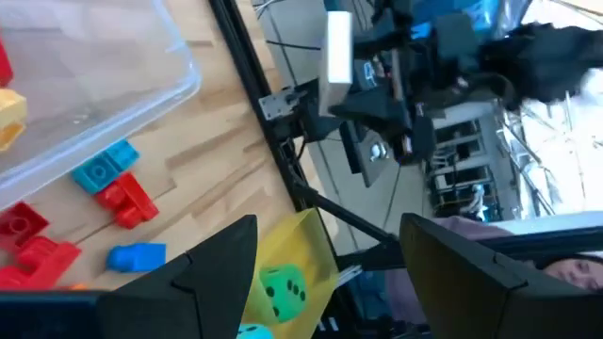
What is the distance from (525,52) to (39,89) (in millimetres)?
488

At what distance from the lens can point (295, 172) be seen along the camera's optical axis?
749mm

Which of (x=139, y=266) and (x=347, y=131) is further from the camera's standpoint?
(x=347, y=131)

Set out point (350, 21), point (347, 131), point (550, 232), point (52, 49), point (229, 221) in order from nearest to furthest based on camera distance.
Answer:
point (350, 21) → point (52, 49) → point (229, 221) → point (550, 232) → point (347, 131)

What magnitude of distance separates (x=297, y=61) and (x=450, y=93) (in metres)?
2.86

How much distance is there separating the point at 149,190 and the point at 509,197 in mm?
4833

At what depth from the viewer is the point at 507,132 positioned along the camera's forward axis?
4032mm

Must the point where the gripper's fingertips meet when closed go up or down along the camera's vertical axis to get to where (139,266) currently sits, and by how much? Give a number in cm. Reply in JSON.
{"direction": "down", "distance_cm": 8.9}

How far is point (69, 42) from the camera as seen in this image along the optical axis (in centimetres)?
36.4

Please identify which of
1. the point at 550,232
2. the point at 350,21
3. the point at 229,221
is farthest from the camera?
the point at 550,232

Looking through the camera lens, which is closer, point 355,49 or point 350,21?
point 350,21

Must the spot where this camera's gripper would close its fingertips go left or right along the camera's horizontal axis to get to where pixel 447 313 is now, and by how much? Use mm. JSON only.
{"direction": "right", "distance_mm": 27}

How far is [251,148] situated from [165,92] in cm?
33.8

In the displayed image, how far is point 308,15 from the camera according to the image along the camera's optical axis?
322.1cm

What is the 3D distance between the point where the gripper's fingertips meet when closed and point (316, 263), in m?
0.68

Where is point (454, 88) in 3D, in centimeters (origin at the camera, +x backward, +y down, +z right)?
(-29.8, -8.2, 14.8)

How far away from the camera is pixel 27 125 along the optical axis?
1.019ft

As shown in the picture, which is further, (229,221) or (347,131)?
(347,131)

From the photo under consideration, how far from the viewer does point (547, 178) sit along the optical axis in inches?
154.96

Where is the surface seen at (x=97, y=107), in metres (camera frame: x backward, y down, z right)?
(-0.376, -0.080, -0.257)

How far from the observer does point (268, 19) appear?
2803 mm

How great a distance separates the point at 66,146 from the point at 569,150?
4978mm

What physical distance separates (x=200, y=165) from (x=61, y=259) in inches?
9.73

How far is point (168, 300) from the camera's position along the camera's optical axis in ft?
0.17

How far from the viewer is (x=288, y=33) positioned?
9.829ft

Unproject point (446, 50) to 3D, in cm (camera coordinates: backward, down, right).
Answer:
(-27.2, -11.0, 12.7)

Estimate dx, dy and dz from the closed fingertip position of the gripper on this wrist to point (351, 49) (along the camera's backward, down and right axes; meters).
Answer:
(-0.152, -0.125, 0.031)
